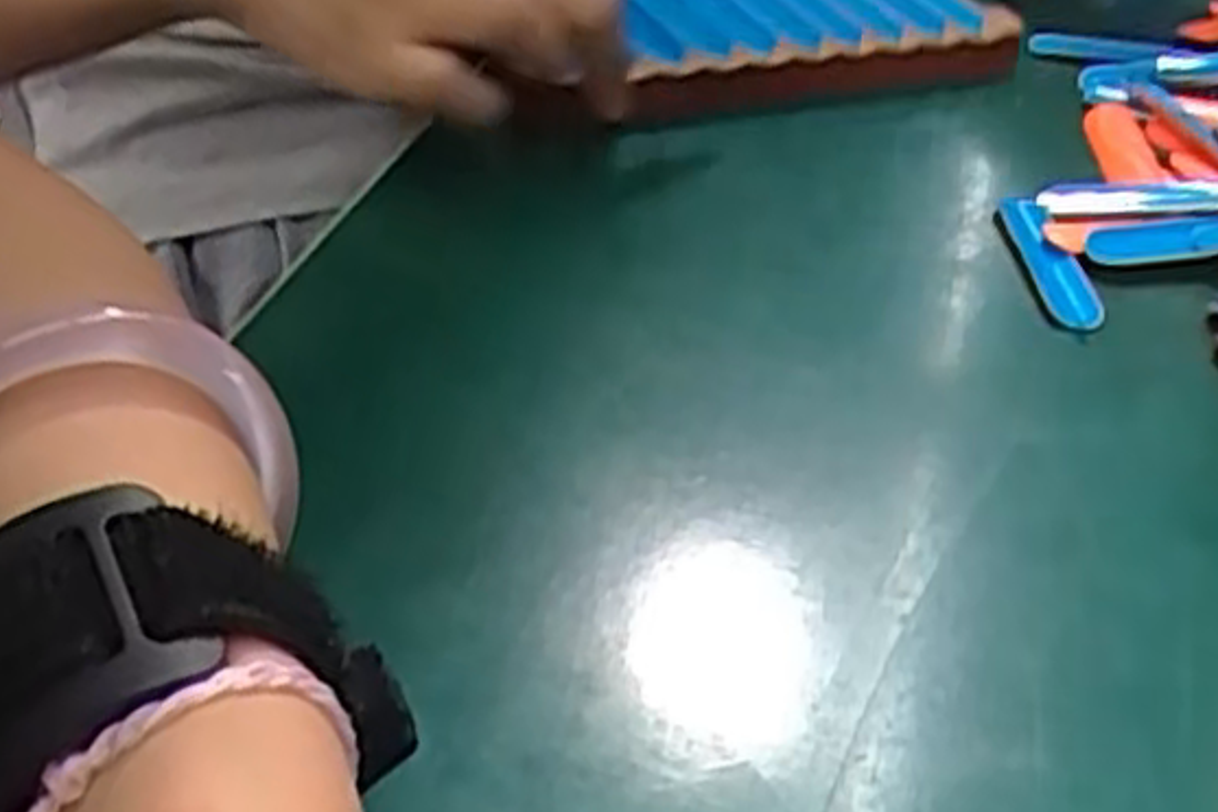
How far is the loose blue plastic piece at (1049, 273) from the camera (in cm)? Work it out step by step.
Opposite edges: (1016, 197), (1086, 332)
Actual size: about 4.0 cm
Apparent size = sqrt((1086 - 1016)^2 + (332 - 197)^2) = 152 px
Focal length: about 1450 px
Distance from the camera = focal length * actual size / apparent size = 1450 * 4.0 / 152 = 38.2 cm
